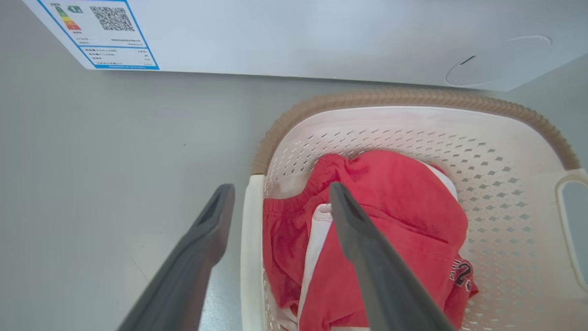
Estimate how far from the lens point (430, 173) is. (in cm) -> 24.7 cm
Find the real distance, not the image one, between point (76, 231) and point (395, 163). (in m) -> 0.335 m
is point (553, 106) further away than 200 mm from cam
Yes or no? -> yes
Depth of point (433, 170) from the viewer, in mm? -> 254 mm
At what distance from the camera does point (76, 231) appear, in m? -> 0.234 m
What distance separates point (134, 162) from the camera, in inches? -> 10.4 in
